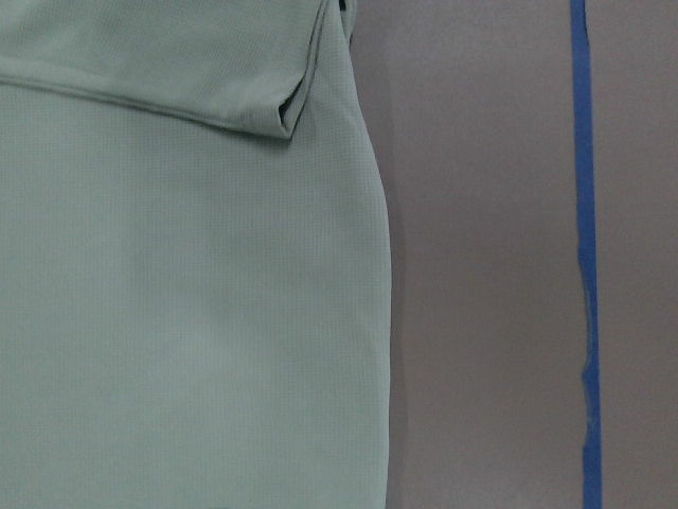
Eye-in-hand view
How far from the camera would you say the spot at <284, 398> is (cm)?
Answer: 27.2 cm
Find out if the spot at <449, 436> is farther than 50 cm from the camera
Yes or no?
Answer: No
Give an estimate of the distance between the spot at <270, 485> and the spot at <488, 437>. Report lengths in cm.
Answer: 12.3 cm
What's the camera depth reading for the spot at <270, 485> (cm)?
Answer: 27.2 cm
Camera distance of the spot at <596, 205> (cm)?
Answer: 26.8 cm
Let me know the depth of the spot at <89, 395>. Report lengths in cm.
Answer: 27.9 cm
Let me know the depth of the spot at <243, 296>. Report lengths in cm.
Answer: 27.7 cm
So how far away from us is the spot at <488, 437> in this picture (cm)?
Answer: 26.8 cm
